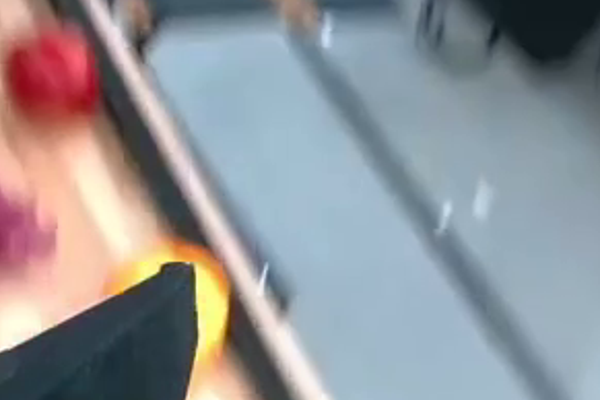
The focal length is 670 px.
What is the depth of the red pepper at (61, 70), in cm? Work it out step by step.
Actual size ≈ 5.5 cm
Opposite edges: (5, 74), (95, 69)
Size in pixels = √((95 − 5)² + (74 − 69)²) = 90 px
Depth = focal length × actual size / size in pixels = 670 × 5.5 / 90 = 40.9 cm
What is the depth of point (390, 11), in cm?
235.2
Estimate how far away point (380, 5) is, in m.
2.335
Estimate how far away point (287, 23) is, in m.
2.022
